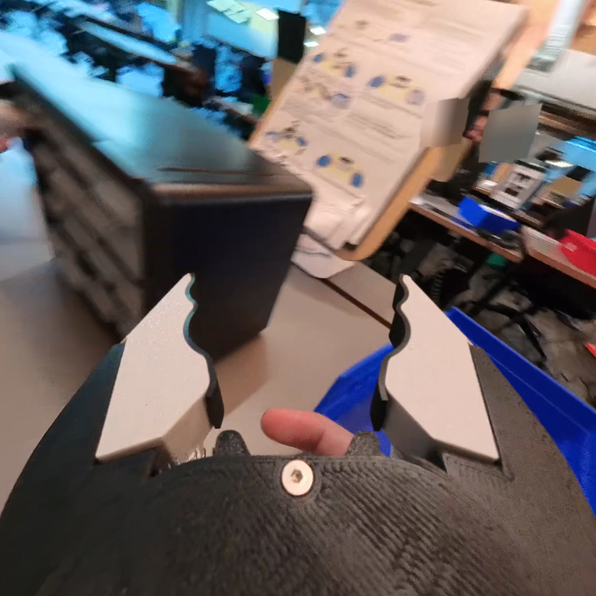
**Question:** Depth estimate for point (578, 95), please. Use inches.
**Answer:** 193.2 inches from the camera.

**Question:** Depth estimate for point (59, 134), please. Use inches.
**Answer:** 8.1 inches from the camera.

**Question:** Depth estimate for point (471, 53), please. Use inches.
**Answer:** 16.0 inches from the camera.

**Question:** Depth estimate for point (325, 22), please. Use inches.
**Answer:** 189.6 inches from the camera.

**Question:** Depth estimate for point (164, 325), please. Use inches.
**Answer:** 3.6 inches from the camera.

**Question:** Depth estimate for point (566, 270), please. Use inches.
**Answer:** 48.7 inches from the camera.

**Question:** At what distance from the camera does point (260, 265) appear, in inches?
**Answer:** Its depth is about 10.1 inches.

